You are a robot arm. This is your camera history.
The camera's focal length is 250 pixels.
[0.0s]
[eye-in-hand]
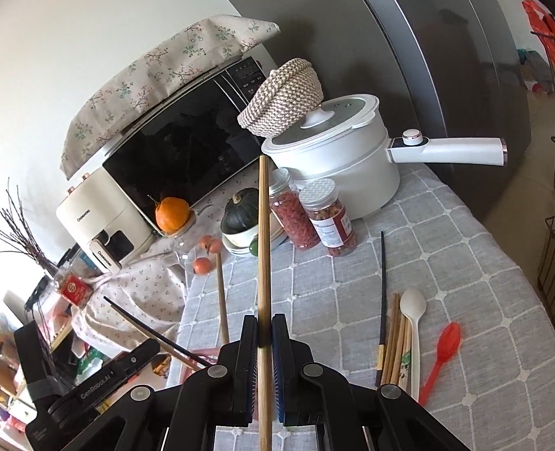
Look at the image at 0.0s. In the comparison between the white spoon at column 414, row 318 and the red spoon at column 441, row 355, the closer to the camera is the red spoon.
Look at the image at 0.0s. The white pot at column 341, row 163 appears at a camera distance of three hundred seventy millimetres.
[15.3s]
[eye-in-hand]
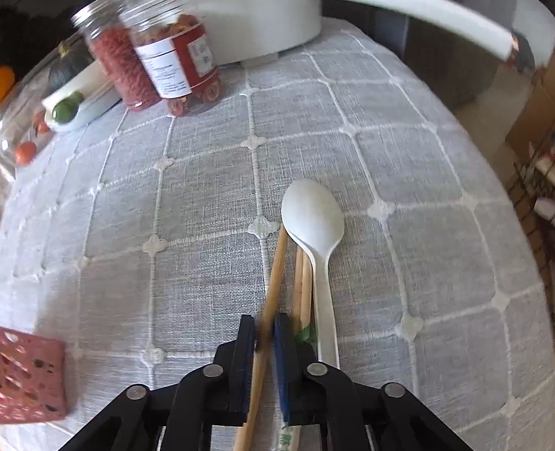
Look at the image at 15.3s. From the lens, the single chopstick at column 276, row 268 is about one hundred thirty-one millimetres away.
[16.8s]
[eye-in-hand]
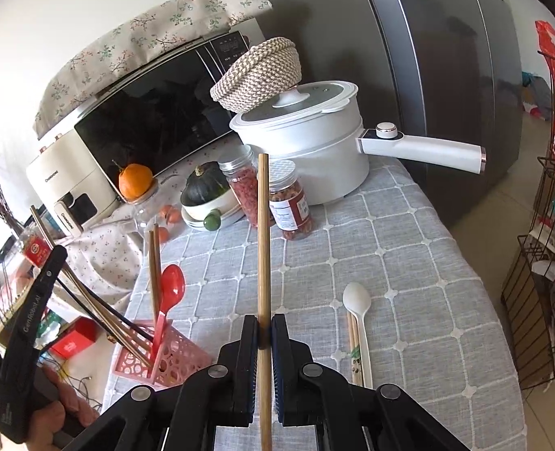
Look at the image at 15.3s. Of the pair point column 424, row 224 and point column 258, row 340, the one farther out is point column 424, row 224.
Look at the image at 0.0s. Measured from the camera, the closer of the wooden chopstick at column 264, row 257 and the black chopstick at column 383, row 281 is the wooden chopstick.
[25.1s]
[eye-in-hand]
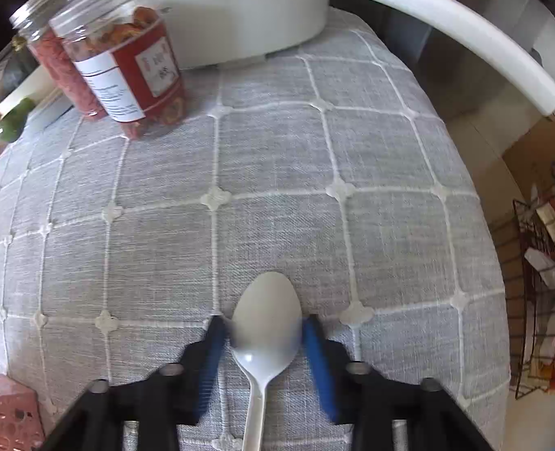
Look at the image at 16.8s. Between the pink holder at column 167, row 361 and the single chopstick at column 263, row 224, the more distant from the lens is the pink holder.
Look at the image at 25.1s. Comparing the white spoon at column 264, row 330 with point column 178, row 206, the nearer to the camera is the white spoon at column 264, row 330.
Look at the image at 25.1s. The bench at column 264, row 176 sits one hundred forty-five millimetres from the camera.
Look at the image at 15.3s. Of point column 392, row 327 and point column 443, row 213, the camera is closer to point column 392, row 327.
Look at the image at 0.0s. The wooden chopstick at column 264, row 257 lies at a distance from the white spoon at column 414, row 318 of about two hundred twenty-three millimetres.
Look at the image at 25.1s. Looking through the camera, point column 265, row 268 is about one hundred twenty-eight millimetres away.
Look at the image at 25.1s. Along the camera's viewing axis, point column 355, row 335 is one hundred fifteen millimetres out.
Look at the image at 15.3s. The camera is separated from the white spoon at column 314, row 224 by one hundred thirty-two millimetres.
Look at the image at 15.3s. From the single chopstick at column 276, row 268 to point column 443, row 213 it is one hundred twelve millimetres.
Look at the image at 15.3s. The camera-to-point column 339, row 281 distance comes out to one hundred twenty-six millimetres.
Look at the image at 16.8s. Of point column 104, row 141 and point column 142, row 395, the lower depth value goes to point column 142, row 395.
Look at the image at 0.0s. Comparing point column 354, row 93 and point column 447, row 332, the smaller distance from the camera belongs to point column 447, row 332.
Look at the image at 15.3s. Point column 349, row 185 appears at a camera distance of one hundred fifty-two millimetres.
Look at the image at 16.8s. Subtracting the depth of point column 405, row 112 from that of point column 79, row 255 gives one hundred twenty millimetres.
